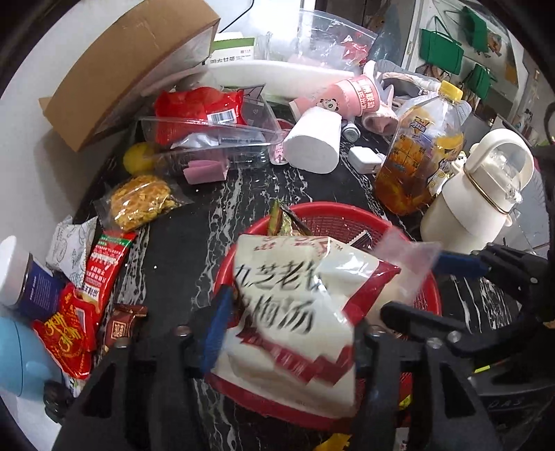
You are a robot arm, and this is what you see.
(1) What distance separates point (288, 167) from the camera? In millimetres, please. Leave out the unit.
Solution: 311
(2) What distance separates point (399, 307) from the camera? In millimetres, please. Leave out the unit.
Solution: 97
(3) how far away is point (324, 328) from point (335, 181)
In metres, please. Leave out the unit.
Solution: 0.258
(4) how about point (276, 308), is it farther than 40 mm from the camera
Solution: yep
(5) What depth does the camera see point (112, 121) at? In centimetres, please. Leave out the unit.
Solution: 20.0
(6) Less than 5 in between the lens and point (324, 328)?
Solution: yep
